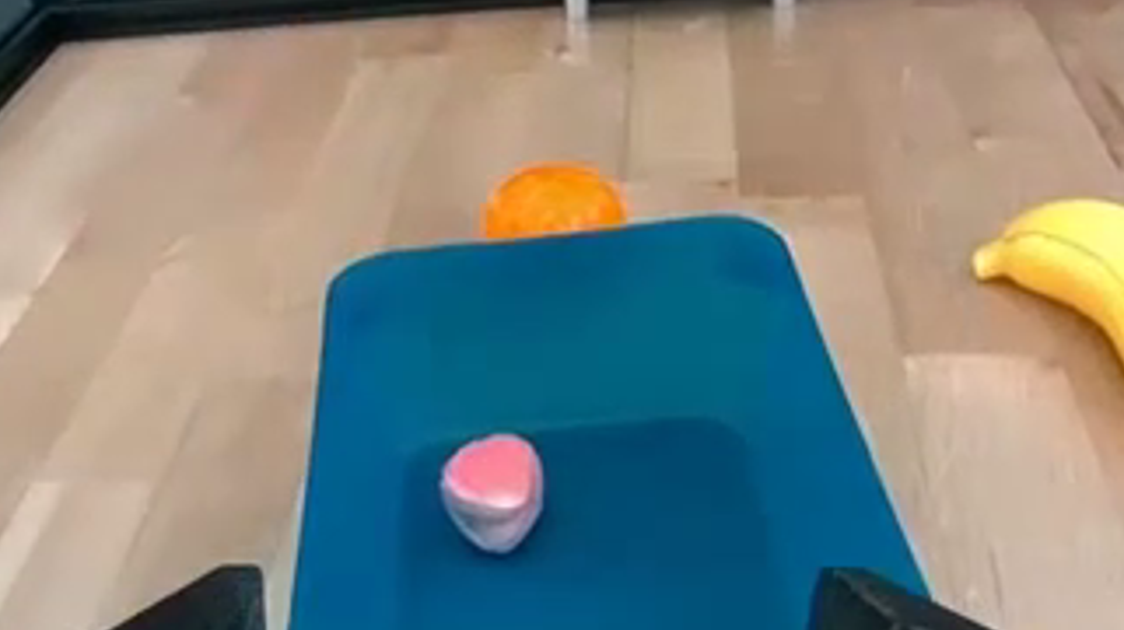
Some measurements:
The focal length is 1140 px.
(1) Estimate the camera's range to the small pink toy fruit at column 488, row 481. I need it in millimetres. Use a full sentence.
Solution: The small pink toy fruit at column 488, row 481 is at a depth of 311 millimetres.
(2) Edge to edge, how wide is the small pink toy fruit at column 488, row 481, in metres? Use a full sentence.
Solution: The physical width of the small pink toy fruit at column 488, row 481 comes out to 0.027 metres.
